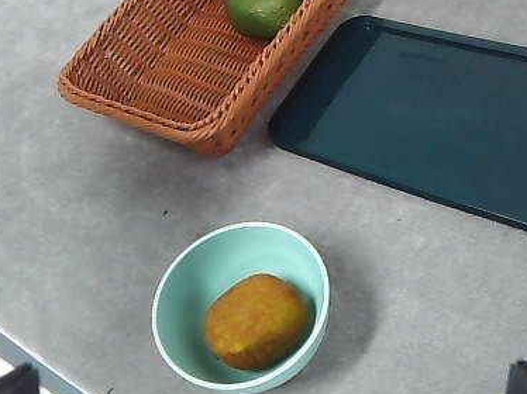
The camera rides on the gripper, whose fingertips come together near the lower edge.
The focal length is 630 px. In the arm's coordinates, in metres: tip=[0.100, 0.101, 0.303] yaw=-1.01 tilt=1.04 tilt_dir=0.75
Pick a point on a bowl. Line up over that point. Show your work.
Bowl: at (193, 290)
Spot straight below the gripper: below the picture
Gap right in the picture ≈ -0.137 m
Gap up in the picture ≈ 0.185 m
Picture right, in the arm's axes = (cos(yaw), sin(yaw)) = (cos(-1.01), sin(-1.01)) = (0.532, -0.847)
Picture up, in the arm's axes = (-sin(yaw), cos(yaw)) = (0.847, 0.532)
Move = gap right × picture right + gap up × picture up = -0.137 × (0.532, -0.847) + 0.185 × (0.847, 0.532) = (0.084, 0.214) m
Goal = tip + move = (0.100, 0.101) + (0.084, 0.214) = (0.184, 0.315) m
Length of the move = √(0.084² + 0.214²) = 0.230 m
Lined up already (within 0.02 m)? 0.230 ≥ 0.02, so no
